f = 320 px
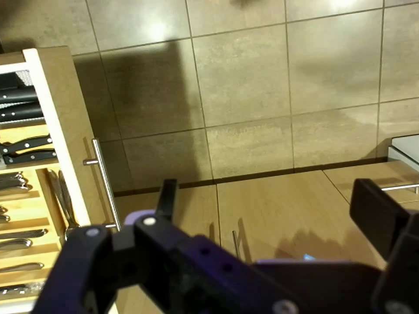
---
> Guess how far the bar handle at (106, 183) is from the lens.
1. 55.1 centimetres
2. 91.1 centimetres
1
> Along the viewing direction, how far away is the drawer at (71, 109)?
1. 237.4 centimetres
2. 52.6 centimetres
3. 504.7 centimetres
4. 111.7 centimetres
2
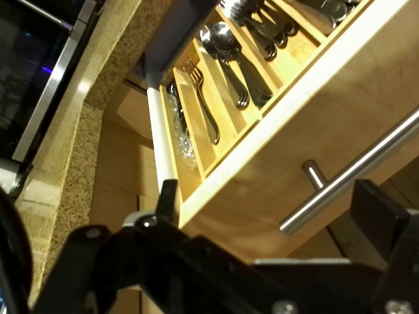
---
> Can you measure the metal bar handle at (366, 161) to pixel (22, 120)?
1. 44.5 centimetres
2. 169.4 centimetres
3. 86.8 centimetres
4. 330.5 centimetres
3
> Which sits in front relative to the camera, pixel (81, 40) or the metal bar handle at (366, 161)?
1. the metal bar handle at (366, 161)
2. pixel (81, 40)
1
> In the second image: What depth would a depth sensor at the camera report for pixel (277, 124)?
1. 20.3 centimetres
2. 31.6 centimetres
1
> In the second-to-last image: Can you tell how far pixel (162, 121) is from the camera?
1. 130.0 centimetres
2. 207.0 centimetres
1
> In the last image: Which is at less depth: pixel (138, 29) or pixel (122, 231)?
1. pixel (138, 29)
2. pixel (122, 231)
2
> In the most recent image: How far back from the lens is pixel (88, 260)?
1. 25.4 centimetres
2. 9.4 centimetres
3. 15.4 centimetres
2
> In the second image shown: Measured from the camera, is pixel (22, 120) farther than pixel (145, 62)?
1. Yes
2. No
1
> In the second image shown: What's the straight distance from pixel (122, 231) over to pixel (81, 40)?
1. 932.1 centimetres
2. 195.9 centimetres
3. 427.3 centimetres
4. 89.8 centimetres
4
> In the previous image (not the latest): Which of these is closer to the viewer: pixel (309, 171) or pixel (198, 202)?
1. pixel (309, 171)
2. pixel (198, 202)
2
